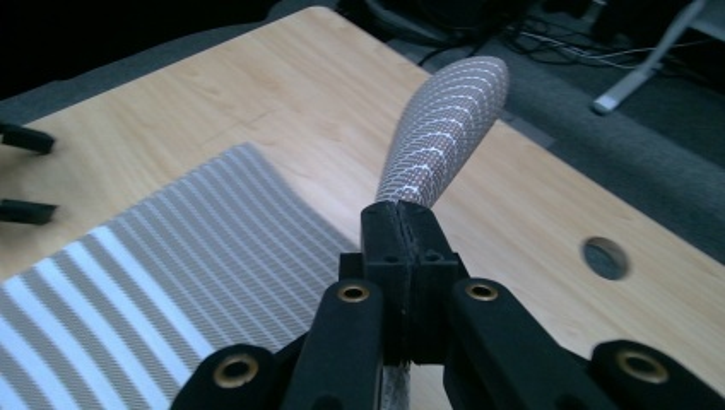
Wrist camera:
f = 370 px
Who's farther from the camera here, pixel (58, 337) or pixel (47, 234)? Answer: pixel (47, 234)
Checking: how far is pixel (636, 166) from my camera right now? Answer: 140.2 centimetres
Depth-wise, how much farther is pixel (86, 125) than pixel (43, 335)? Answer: 13.5 centimetres
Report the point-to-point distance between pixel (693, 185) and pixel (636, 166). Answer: 20.2 centimetres
